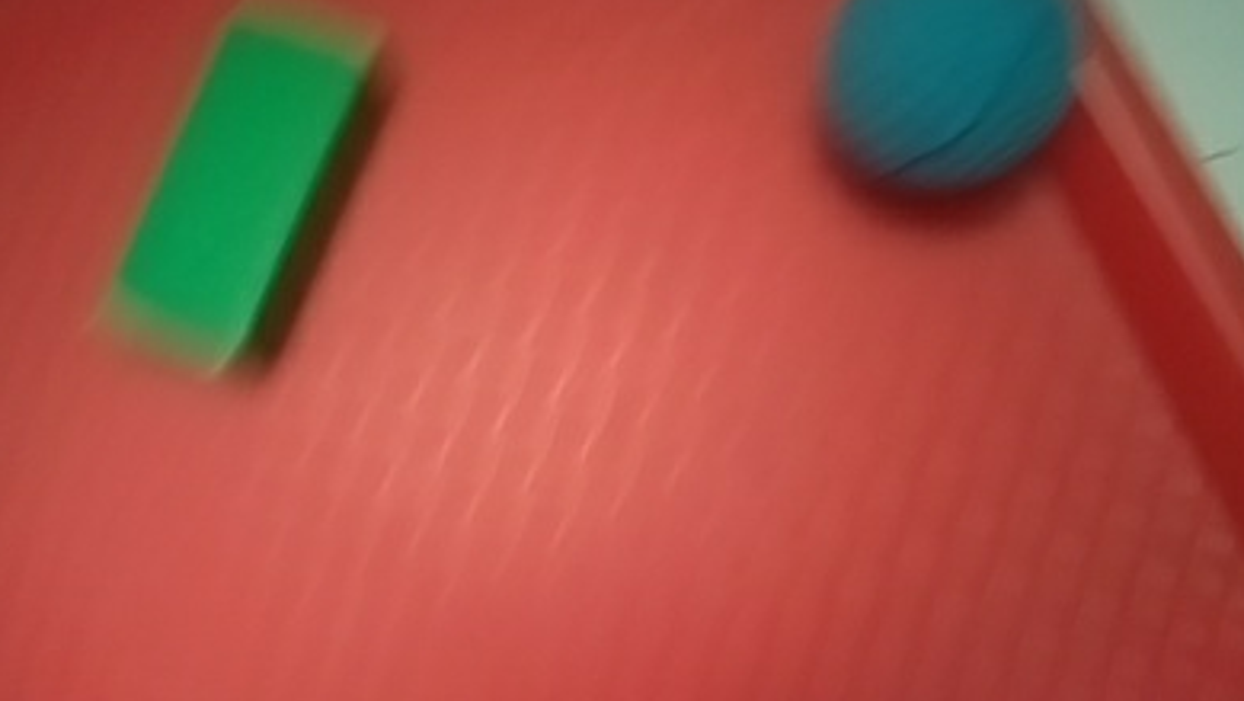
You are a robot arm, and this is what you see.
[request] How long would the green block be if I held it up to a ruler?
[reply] 70 millimetres
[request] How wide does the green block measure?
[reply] 29 millimetres
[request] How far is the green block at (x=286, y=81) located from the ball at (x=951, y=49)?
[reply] 118 millimetres
